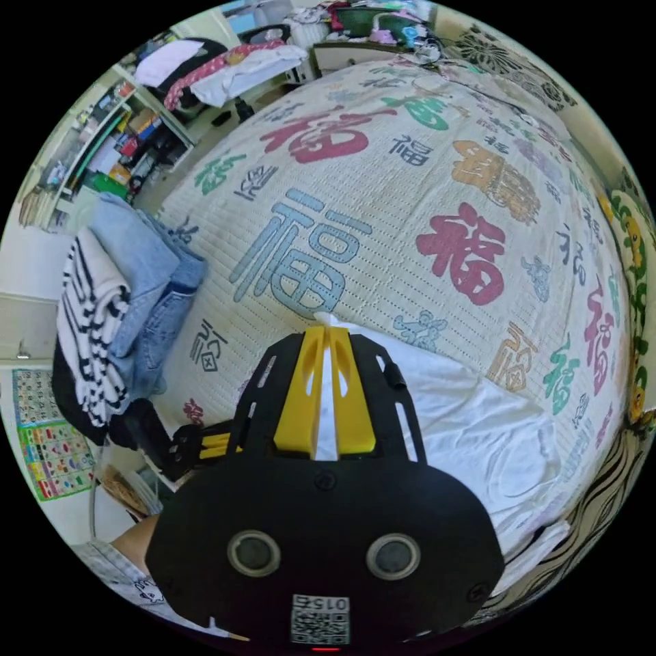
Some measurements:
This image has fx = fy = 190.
pixel (277, 323) camera distance (cm):
20
camera range to pixel (397, 329) (cm):
18
camera-to-pixel (201, 365) distance (cm):
22
pixel (172, 247) distance from viewpoint (cm):
15
